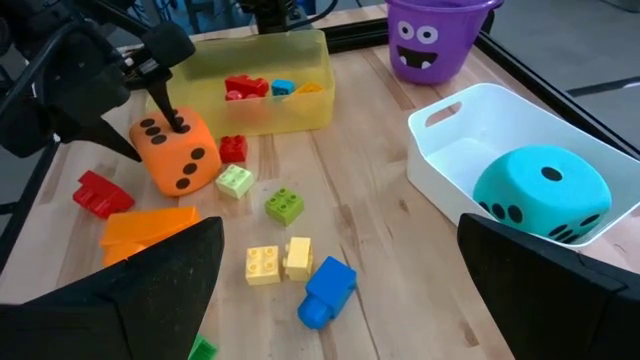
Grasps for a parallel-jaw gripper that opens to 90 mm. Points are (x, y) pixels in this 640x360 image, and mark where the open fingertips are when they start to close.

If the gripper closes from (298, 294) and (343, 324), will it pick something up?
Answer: Yes

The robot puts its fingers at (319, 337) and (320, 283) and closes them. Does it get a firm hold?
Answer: No

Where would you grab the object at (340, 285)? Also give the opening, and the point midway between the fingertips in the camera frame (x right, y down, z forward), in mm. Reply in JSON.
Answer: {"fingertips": [[301, 346], [346, 260]], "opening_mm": 89, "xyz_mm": [6, 114, 302]}

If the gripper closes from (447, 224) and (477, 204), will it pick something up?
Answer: No

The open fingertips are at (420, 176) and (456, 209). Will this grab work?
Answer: No

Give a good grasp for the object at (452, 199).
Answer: [[400, 162], [430, 151]]

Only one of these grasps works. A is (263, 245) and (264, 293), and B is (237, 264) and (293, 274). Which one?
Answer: A

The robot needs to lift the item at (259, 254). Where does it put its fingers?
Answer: [[259, 298], [268, 243]]

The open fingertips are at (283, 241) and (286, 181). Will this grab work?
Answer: Yes

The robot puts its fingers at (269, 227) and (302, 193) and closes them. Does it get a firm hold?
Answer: Yes

